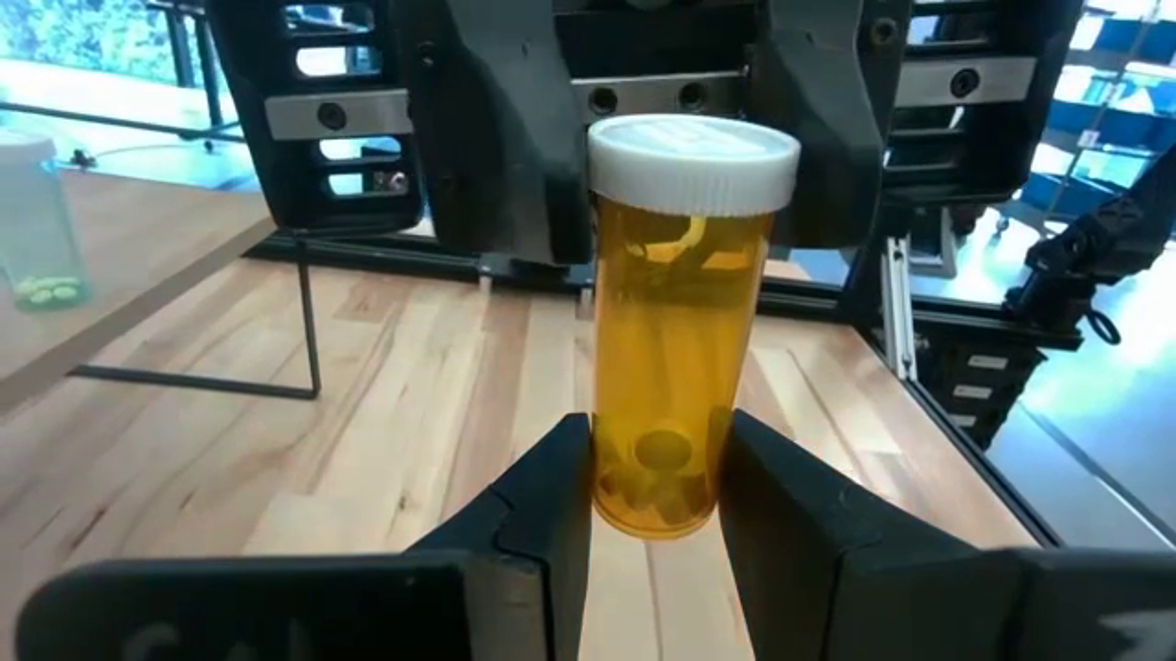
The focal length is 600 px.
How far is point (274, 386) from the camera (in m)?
0.433
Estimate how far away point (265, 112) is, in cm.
13.1
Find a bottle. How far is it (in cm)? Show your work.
Location: (39, 246)
Edge pixels: (8, 131), (53, 309)
Span in the image = sqrt((53 - 8)^2 + (309 - 131)^2) = 184 px
True span: about 6.4 cm
Depth = focal length * true span / span in the image = 600 * 6.4 / 184 = 20.9 cm
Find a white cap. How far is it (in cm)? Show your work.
Location: (675, 164)
Edge pixels: (591, 159), (794, 170)
Span in the image = sqrt((794 - 591)^2 + (170 - 159)^2) = 203 px
True span: about 2.5 cm
Depth = focal length * true span / span in the image = 600 * 2.5 / 203 = 7.4 cm
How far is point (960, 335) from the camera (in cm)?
69.1
